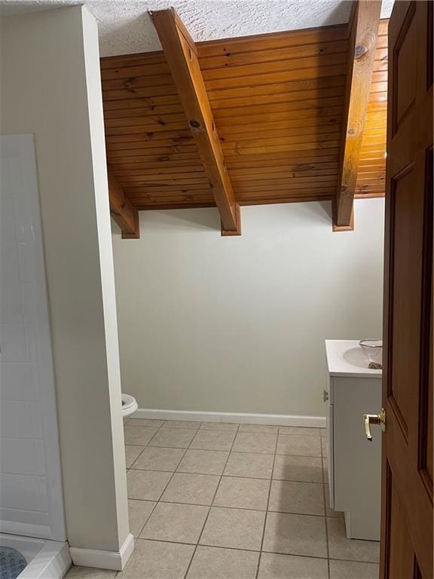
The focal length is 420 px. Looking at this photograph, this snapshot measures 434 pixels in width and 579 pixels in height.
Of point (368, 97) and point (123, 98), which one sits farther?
point (123, 98)

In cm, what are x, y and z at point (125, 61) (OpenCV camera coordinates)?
(-44, -111, 206)

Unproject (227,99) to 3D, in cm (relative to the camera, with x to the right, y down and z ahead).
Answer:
(5, -99, 222)

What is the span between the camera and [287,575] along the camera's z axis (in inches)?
73.5

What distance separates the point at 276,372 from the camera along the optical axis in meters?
3.38

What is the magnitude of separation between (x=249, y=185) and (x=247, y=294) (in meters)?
0.85

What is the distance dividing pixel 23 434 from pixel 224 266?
6.16ft

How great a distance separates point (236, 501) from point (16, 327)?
154cm

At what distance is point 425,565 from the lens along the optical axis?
792 mm

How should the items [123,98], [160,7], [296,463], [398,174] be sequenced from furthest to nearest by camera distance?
[296,463] > [123,98] > [160,7] > [398,174]

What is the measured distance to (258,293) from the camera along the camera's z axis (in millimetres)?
3312

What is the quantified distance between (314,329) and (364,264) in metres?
0.61

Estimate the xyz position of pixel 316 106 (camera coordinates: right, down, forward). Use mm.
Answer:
(523, -965, 2242)

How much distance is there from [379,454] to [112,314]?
1.41m

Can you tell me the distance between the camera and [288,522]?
223 cm

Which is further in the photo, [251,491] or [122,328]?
[122,328]

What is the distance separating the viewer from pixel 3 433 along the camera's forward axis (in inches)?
77.6

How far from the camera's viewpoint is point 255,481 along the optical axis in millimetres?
2625

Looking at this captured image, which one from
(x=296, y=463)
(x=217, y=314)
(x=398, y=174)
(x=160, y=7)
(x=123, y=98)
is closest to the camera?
(x=398, y=174)

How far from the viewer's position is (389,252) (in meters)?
1.15

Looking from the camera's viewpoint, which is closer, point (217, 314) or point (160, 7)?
point (160, 7)

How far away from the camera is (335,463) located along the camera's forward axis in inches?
80.9

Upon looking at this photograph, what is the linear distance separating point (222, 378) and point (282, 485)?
3.50 ft
